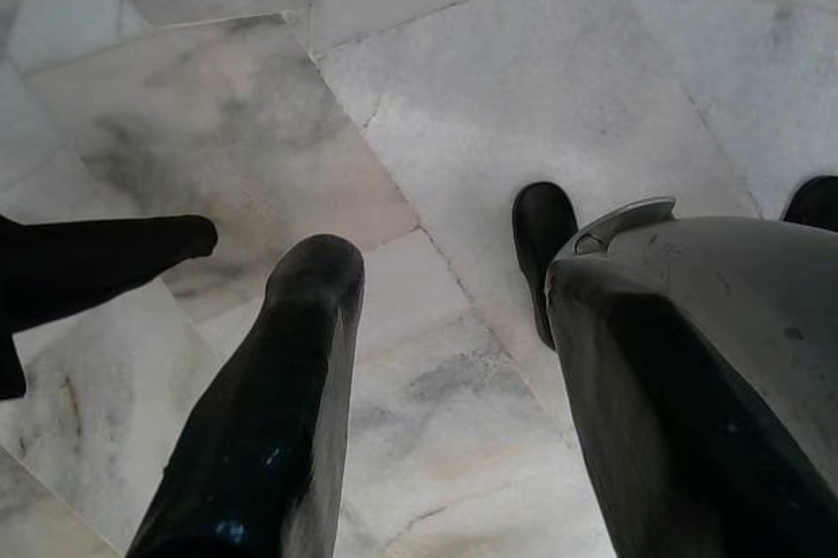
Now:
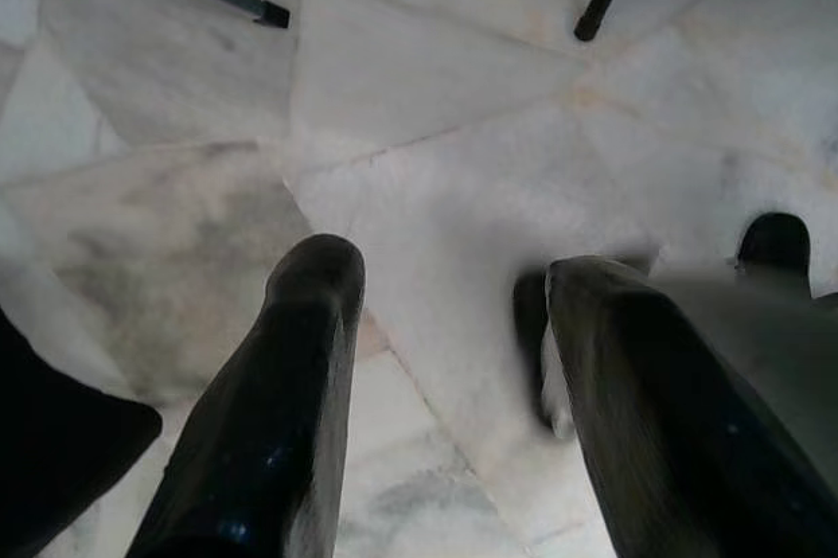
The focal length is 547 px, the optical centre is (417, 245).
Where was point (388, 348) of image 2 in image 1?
[418, 227]
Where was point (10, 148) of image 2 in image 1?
[32, 33]
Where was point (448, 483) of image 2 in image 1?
[483, 367]
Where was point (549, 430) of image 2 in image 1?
hidden
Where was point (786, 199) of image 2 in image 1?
out of view
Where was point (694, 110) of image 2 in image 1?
out of view
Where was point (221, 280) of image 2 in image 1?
[247, 161]
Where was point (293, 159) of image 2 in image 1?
[319, 31]
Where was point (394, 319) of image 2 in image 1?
[425, 196]
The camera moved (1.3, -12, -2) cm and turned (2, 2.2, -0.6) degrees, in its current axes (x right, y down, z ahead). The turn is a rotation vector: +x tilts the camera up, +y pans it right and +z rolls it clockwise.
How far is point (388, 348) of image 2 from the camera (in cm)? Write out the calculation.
Same point in image 1: (418, 227)
Lens distortion: small
Corrected for the turn = (418, 227) rotated by (-2, -2.2, 0.6) degrees = (397, 246)
Shift in y = 246 - 348 = -102 px
Pixels from centre = 246 - 245 = 1 px
Depth = (focal length × move down - pixels from centre × move ahead) / shift = (547 × (-12) - 1 × (-2)) / (-102) = (-6564 - (-2)) / (-102) = -6562 / (-102) = 64.3 cm
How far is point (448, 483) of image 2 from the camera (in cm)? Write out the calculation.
Same point in image 1: (483, 367)
Lens distortion: small
Corrected for the turn = (483, 367) rotated by (-2, -2.2, 0.6) degrees = (461, 387)
Shift in y = 387 - 483 = -96 px
Pixels from centre = 387 - 245 = 142 px
Depth = (focal length × move down - pixels from centre × move ahead) / shift = (547 × (-12) - 142 × (-2)) / (-96) = (-6564 - (-284)) / (-96) = -6280 / (-96) = 65.4 cm
